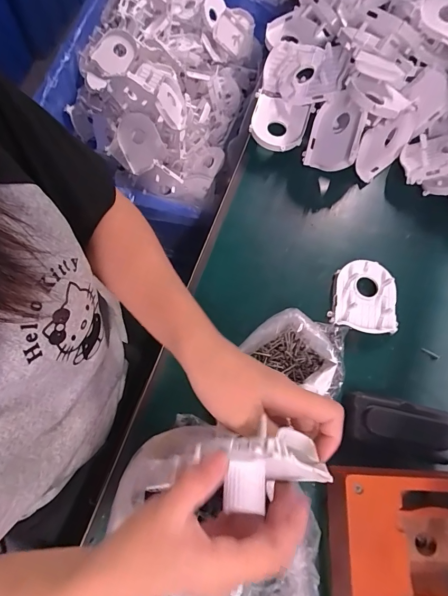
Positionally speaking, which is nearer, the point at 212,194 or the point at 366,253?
the point at 366,253

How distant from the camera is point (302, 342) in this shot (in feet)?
1.220

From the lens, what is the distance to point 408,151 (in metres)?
0.447

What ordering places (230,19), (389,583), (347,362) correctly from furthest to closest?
(230,19), (347,362), (389,583)

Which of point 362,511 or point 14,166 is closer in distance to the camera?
point 14,166

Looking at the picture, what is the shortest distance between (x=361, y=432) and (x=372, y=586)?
116mm

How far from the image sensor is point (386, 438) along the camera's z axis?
338 mm

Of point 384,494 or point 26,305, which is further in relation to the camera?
point 384,494

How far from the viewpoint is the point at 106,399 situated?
364 mm

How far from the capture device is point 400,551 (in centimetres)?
27.2

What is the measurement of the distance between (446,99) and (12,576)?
0.622m

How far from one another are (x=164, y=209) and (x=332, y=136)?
0.272 meters

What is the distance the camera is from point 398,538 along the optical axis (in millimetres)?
275

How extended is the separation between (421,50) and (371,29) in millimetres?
62

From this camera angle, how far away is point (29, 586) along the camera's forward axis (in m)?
0.230

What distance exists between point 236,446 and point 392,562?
6.36 inches

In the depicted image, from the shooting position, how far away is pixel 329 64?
0.413m

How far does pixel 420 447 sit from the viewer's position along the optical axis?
34.2cm

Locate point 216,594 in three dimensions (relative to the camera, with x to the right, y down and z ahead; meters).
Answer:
(-0.005, 0.169, 0.201)

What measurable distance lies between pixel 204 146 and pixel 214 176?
63 millimetres

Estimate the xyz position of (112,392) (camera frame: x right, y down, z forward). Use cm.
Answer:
(-12.0, 10.1, 37.2)

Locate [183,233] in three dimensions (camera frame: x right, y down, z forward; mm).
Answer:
(-69, -107, 583)

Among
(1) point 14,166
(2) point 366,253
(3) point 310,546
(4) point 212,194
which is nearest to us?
(1) point 14,166
